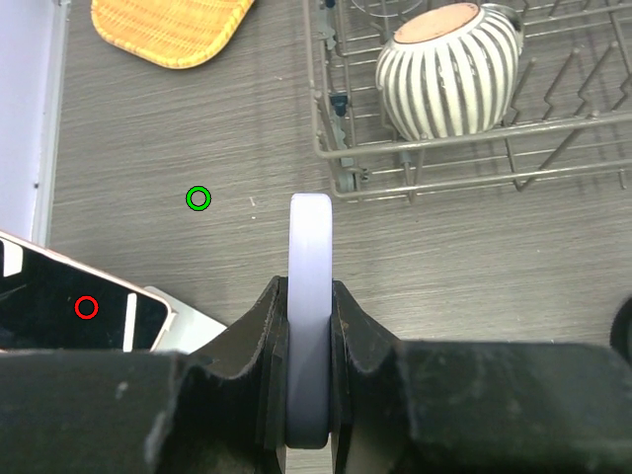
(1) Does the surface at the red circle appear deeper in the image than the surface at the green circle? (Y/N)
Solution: N
